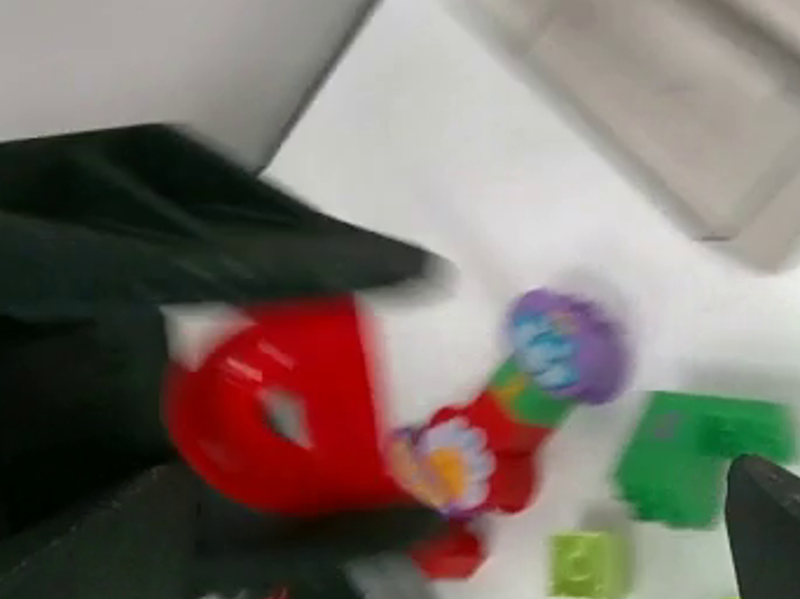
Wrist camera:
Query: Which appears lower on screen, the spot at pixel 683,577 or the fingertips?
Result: The spot at pixel 683,577 is lower in the camera image.
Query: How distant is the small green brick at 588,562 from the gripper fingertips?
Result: That's about 29.0 centimetres.
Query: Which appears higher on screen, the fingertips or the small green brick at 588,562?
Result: In the camera image, the fingertips appear higher than the small green brick at 588,562.
